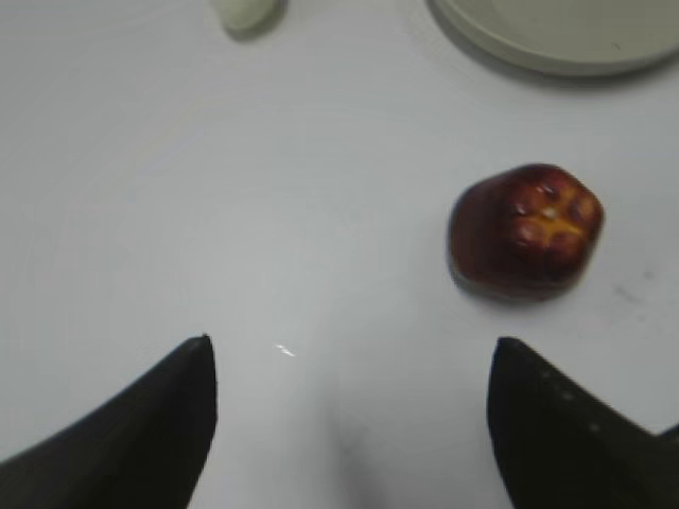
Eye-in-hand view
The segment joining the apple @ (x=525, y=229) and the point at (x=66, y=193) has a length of 20.9 centimetres.
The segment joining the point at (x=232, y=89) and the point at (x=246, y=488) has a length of 19.0 centimetres.
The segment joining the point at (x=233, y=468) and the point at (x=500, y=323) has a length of 13.9 centimetres.
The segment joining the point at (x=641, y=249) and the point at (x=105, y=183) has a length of 25.9 centimetres.
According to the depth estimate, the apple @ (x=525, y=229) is 20.1 centimetres from the camera.
